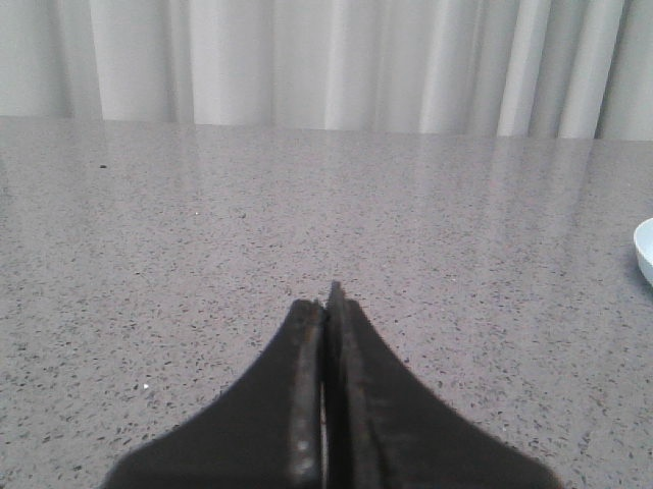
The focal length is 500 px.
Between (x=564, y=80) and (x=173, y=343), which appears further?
(x=564, y=80)

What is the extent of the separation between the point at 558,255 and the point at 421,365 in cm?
16.8

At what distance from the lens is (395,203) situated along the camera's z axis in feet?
1.435

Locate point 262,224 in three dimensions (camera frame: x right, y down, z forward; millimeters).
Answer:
(-50, 2, 385)

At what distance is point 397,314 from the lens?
27.8cm

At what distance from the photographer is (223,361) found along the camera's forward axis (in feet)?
0.778

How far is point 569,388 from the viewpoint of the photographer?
0.228m

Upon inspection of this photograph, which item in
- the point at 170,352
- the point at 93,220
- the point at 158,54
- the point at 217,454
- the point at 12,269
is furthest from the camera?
the point at 158,54

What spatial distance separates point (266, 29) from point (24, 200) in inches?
15.24

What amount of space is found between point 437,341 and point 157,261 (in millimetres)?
183

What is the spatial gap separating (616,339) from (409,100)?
0.489 m

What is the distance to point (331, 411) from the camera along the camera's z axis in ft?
0.308

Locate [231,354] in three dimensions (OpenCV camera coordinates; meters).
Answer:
(-0.046, 0.064, 0.242)

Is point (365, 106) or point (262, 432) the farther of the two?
point (365, 106)

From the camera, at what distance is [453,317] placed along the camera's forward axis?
10.90 inches

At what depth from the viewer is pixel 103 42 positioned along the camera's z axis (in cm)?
65.0

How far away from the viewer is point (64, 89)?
702 millimetres

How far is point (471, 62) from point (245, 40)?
11.99 inches

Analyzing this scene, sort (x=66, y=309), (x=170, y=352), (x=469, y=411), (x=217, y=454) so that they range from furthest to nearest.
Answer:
(x=66, y=309) > (x=170, y=352) > (x=469, y=411) > (x=217, y=454)

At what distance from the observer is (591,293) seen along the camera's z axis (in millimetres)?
305

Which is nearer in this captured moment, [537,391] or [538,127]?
[537,391]

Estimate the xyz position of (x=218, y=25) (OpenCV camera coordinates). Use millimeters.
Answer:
(-139, -251, 643)

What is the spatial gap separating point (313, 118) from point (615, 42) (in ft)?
1.349
